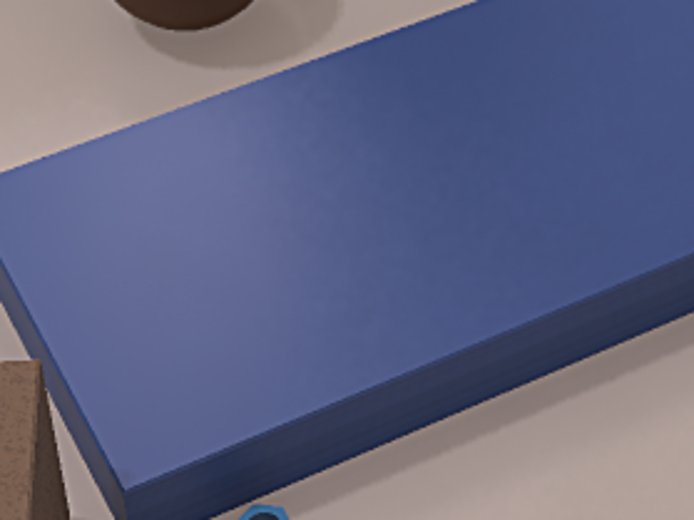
Input: Tell me if pixel (192, 185) is nearer to the camera than 100 cm. Return a boolean.
Output: True
Input: depth of pixel (468, 439)
Use cm.
Output: 52.0 cm
Input: How much is the distance from the box located at (416, 227) to pixel (468, 439), in cm?
Output: 5.7 cm
Input: Which one is farther, camera-wise: pixel (240, 16) or the box located at (416, 227)?
Output: Pixel (240, 16)
Input: More than 30 cm between the camera and pixel (496, 364)? Return a boolean.
Output: True
